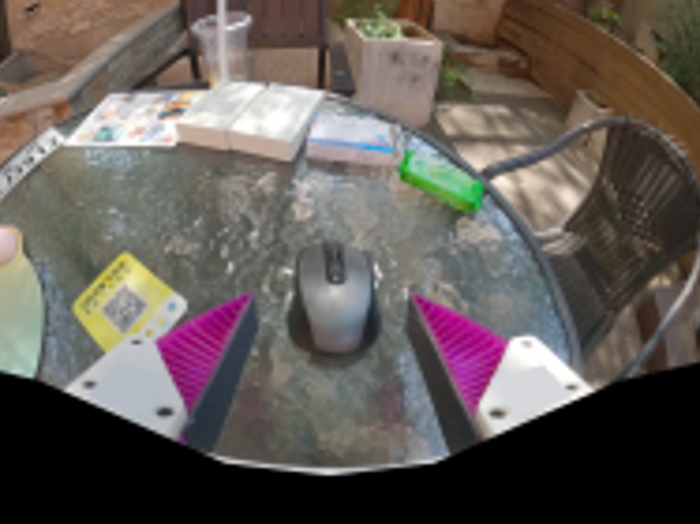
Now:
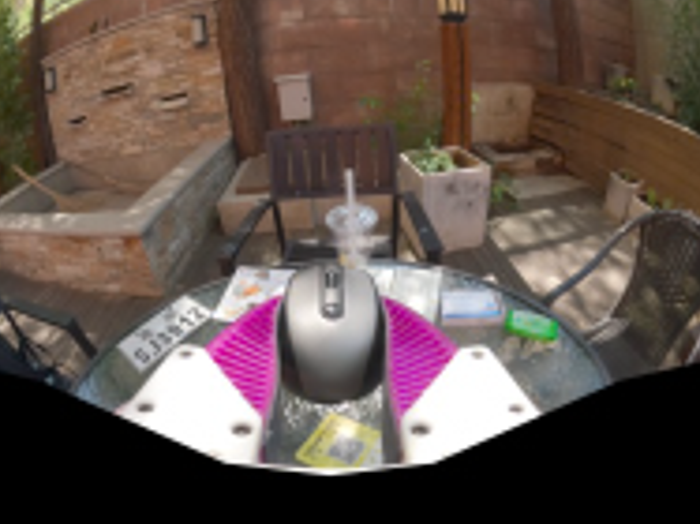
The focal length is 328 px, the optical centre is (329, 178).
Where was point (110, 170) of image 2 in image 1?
[59, 50]
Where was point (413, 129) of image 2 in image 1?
[369, 2]
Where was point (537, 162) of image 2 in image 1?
[499, 61]
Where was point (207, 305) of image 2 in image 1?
[66, 133]
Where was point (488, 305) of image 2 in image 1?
[378, 137]
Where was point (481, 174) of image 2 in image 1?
[431, 48]
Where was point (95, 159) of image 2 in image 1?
[46, 42]
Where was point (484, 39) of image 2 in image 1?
out of view
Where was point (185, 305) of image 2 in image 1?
[48, 135]
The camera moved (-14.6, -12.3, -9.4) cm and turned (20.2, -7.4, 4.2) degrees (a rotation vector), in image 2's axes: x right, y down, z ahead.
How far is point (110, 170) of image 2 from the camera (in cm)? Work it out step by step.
In image 1: (59, 50)
Lens distortion: too large to triangulate
Estimated depth: about 324.5 cm
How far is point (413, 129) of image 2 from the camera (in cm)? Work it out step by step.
In image 1: (369, 2)
Lens distortion: too large to triangulate
Estimated depth: about 337.3 cm
